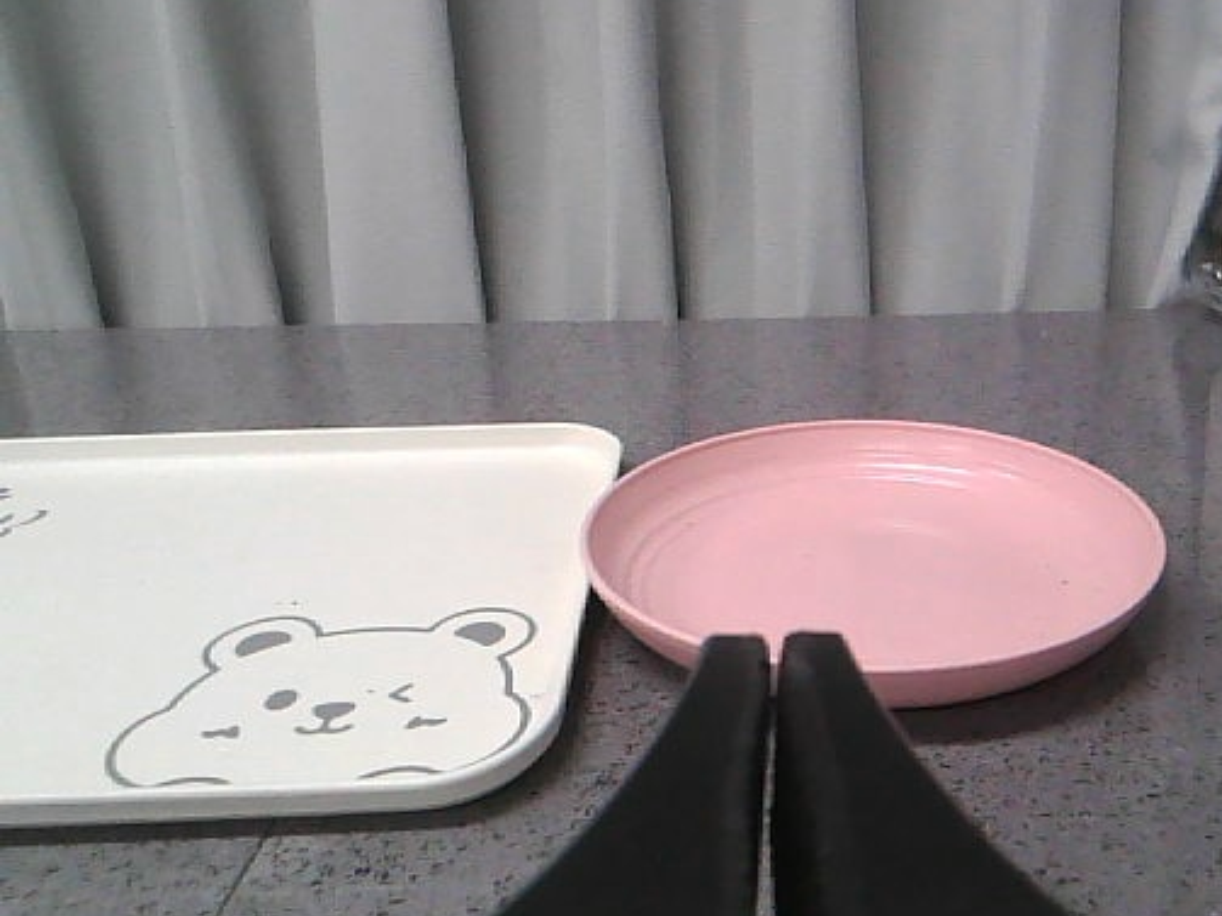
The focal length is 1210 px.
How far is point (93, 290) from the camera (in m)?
0.805
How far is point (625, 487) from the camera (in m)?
0.454
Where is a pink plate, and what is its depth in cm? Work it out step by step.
Pixel: (975, 562)
Edges: (589, 563), (1162, 563)
Apparent span = 1162 - 589 = 573 px
Real span ≈ 18.7 cm
Distance from the camera = focal length * real span / apparent span = 1210 * 18.7 / 573 = 39.5 cm
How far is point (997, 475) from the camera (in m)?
0.481
